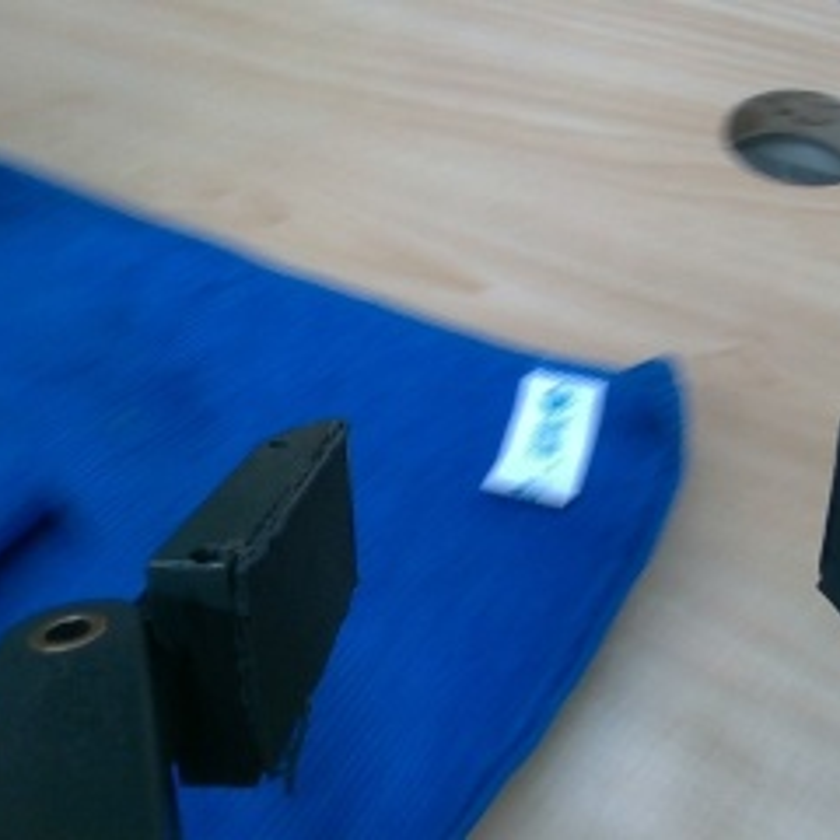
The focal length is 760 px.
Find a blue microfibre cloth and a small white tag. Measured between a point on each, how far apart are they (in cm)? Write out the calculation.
Blue microfibre cloth: pixel (50, 358), depth ~ 20.7 cm
Small white tag: pixel (537, 474), depth ~ 18.0 cm
Difference in the image plane ~ 13.6 cm
Depth difference = 20.7 - 18.0 = 2.7 cm
Distance = sqrt(difference in the image plane**2 + depth difference**2) = sqrt(13.6**2 + 2.7**2) = 13.9 cm
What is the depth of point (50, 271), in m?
0.227
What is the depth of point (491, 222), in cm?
23.2
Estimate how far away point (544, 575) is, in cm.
16.8
